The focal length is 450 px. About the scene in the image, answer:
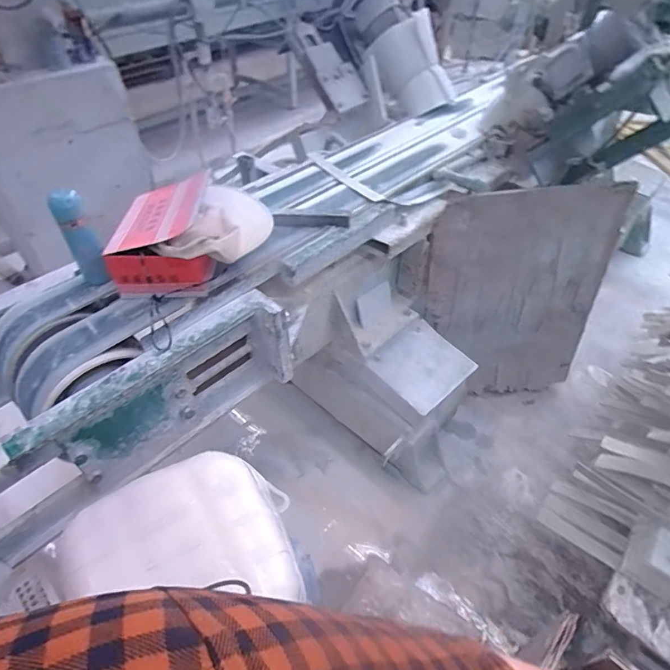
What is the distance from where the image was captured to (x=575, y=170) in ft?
4.14

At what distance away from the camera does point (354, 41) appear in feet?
5.71

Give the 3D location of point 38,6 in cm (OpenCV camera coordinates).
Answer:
(-103.9, -114.9, 155.2)

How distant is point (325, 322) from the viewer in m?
1.26

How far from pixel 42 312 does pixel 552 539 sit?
1.47 meters

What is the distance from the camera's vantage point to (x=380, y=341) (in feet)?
4.52

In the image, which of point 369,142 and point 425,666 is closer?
point 425,666

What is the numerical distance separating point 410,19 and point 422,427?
4.811 ft

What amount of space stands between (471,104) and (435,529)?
1517 mm

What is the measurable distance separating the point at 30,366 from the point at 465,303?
47.36 inches

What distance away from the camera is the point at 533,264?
1.40 m

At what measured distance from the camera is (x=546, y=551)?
1304mm

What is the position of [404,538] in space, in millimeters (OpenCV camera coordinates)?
(213, 626, 1382)

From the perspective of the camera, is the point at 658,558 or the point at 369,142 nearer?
the point at 658,558

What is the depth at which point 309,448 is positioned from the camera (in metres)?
1.53

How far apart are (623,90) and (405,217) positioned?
1.799ft

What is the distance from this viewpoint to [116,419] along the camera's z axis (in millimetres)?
840

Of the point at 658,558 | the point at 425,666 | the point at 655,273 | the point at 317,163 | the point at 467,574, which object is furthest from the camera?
the point at 655,273

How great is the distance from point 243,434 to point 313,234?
75.8cm

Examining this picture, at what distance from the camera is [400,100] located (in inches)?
69.41

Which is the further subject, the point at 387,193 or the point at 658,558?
the point at 387,193

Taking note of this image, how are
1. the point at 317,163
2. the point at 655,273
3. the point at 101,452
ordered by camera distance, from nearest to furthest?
1. the point at 101,452
2. the point at 317,163
3. the point at 655,273

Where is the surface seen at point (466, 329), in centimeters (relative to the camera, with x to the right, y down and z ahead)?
(44.0, -1.8, 153.1)
